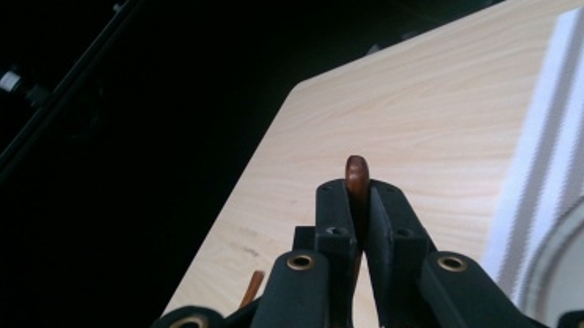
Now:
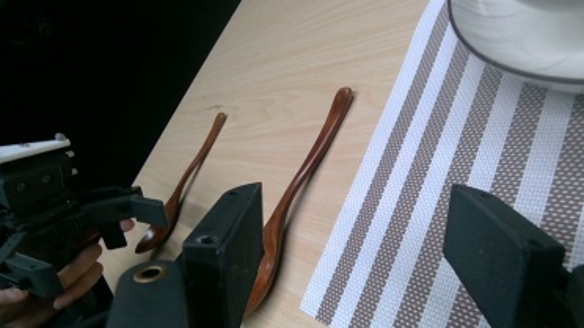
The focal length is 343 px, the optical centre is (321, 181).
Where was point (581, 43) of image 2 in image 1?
out of view
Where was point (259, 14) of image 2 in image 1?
[296, 145]
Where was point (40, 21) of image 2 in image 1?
[92, 115]
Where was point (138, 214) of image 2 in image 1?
out of view
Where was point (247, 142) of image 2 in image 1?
out of view
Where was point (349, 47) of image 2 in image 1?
hidden
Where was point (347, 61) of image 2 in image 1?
hidden
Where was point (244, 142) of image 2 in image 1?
hidden
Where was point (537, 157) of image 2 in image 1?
out of view
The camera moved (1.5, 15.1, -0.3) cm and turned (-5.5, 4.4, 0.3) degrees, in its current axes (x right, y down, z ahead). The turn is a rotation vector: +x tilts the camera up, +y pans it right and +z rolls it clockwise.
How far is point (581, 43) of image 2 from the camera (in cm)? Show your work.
Match in image 1: out of view, so can't triangulate
Depth by eye ≈ 14.5 cm
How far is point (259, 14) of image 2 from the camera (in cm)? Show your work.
Match in image 1: (296, 145)
Lens distortion: small
Without the rotation = (296, 145) rotated by (5.5, -4.4, -0.3) degrees = (268, 111)
Shift in y = 111 - 14 = 97 px
Pixels from centre = 111 - 181 = -70 px
Depth = (focal length × move down - pixels from centre × move ahead) / shift = (343 × 15.1 - (-70) × (-0.3)) / 97 = (5179.3 - 21) / 97 = 5158.3 / 97 = 53.2 cm
